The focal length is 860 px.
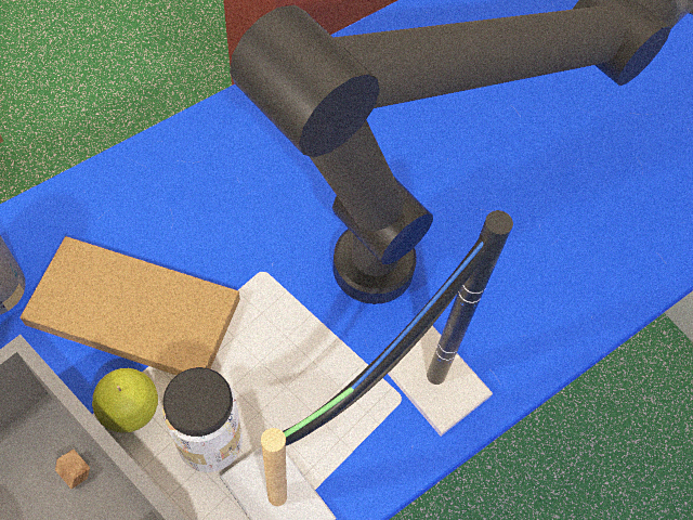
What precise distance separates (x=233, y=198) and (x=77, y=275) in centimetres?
20.3

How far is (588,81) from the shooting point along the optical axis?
114.6 centimetres

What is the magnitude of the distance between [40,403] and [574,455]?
127.5 centimetres

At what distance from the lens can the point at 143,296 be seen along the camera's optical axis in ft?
3.078

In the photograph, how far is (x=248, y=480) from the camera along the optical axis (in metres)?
0.857

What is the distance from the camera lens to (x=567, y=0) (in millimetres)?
1215

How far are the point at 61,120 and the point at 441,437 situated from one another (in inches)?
63.68

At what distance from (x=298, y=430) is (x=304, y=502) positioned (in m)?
0.177

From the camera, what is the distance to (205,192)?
103.2cm

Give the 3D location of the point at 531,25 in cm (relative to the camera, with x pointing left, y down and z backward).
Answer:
(-15.8, -20.0, -73.1)

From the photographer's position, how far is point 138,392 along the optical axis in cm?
85.1

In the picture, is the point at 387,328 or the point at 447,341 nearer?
the point at 447,341

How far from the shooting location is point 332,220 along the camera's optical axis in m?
1.023

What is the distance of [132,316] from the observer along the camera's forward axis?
926 millimetres

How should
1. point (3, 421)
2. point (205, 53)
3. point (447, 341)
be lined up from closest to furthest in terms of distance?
point (447, 341), point (3, 421), point (205, 53)

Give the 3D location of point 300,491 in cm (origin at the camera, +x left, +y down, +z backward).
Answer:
(4.6, 23.1, -85.5)

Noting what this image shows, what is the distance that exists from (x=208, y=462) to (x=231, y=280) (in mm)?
226

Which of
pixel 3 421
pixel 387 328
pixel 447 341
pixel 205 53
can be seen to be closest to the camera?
pixel 447 341

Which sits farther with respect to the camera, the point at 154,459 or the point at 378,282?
the point at 378,282

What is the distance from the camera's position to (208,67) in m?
2.291

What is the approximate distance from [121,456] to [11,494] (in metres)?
0.174

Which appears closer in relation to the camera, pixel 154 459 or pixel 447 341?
pixel 447 341

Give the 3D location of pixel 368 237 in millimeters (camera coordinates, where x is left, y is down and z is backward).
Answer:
(-22, -22, -862)
